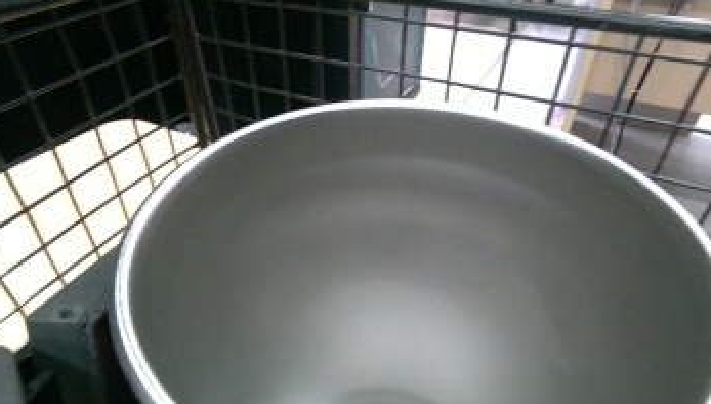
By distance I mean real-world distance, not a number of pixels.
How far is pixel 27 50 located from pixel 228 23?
0.477m

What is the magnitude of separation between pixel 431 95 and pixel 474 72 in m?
0.384

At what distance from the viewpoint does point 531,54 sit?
2.452 metres

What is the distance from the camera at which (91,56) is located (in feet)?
3.425

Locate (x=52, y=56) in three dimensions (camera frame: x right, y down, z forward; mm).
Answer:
(-660, -317, 970)

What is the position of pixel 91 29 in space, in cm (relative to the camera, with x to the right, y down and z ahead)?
(-60.7, -39.6, 102.5)

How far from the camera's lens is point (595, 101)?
1304mm

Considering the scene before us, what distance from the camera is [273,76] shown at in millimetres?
1262

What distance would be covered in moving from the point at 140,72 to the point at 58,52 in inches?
8.21

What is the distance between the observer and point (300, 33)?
1157 mm

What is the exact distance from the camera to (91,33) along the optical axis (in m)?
1.028

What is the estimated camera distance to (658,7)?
1.074 m

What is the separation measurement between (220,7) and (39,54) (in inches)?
17.69

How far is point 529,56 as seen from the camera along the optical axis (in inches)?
95.78

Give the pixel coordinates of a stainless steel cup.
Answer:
[412, 273]
